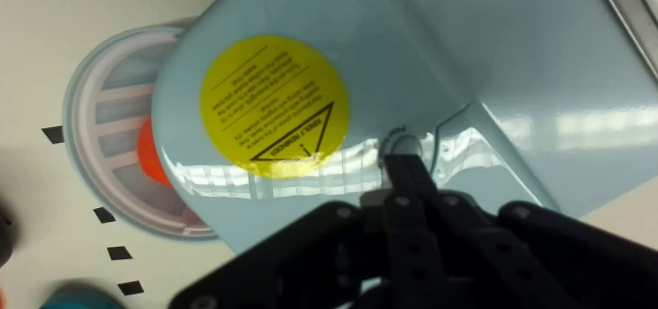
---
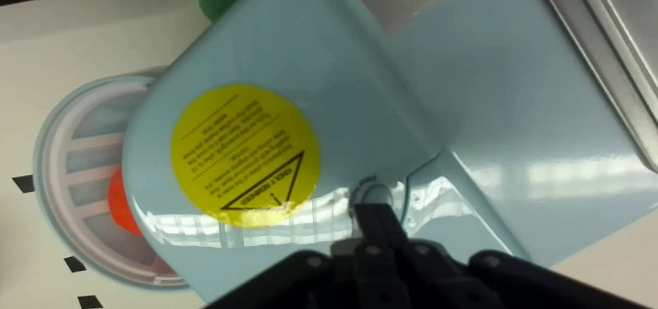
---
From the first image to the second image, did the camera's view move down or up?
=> up
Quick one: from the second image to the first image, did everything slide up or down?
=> up
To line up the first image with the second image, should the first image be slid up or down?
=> down
